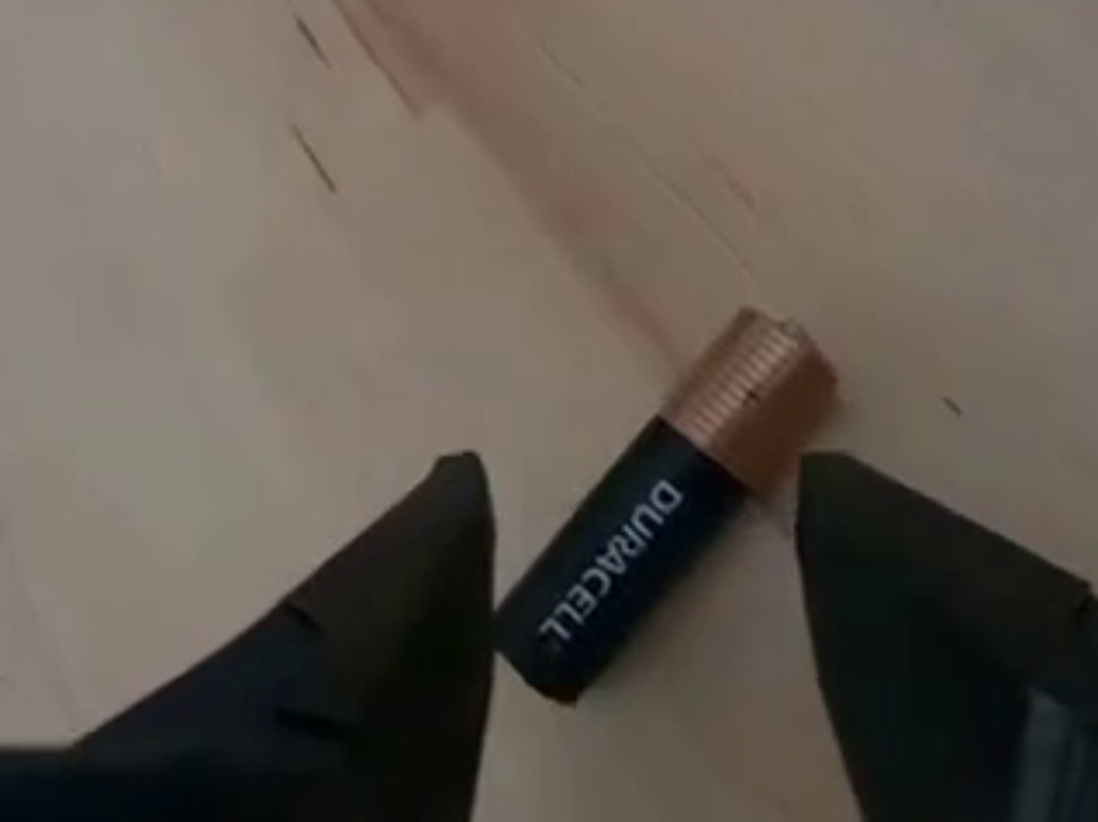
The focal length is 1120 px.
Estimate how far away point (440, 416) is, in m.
0.148
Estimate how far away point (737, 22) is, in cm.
15.0
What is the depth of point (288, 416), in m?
0.156
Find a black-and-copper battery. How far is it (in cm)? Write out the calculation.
Position in the image: (719, 443)
Edge pixels: (525, 679), (806, 338)
Apparent span = sqrt((806 - 525)^2 + (679 - 338)^2) = 442 px
Physical span ≈ 5.1 cm
Depth = focal length * physical span / apparent span = 1120 * 5.1 / 442 = 12.9 cm
